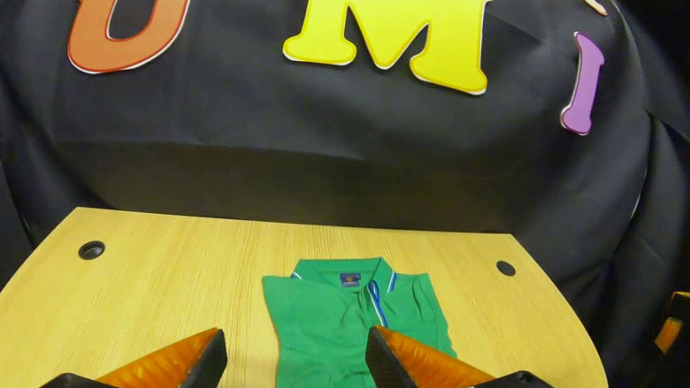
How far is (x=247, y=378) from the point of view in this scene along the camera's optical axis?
0.763 feet

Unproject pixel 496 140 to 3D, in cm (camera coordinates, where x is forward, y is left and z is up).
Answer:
(48.6, -29.7, 12.3)

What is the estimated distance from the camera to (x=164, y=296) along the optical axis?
0.308 m

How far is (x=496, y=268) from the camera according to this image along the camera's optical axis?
1.700ft

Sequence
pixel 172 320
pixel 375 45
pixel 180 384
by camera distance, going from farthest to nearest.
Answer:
1. pixel 375 45
2. pixel 172 320
3. pixel 180 384

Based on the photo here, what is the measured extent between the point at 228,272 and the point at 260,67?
1.185 ft

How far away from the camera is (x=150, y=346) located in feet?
0.755

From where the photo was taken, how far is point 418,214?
566 mm

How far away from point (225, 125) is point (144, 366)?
40.7cm

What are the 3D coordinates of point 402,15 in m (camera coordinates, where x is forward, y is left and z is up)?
(0.363, -0.106, 0.326)

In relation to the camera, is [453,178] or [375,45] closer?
[375,45]

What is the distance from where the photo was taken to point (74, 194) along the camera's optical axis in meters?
0.396

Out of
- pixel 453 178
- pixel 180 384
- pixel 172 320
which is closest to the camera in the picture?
pixel 180 384

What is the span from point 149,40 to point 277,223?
0.455 metres

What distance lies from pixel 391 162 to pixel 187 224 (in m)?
0.391

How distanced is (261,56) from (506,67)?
43.6 centimetres

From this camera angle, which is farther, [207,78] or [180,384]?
[207,78]

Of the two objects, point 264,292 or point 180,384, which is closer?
point 180,384

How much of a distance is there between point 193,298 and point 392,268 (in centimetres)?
32.5

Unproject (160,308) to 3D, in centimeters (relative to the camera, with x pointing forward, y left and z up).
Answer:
(28.7, 24.1, -17.0)

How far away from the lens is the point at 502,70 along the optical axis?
0.426 m

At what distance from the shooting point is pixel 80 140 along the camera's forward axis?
34.8cm

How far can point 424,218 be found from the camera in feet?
1.884
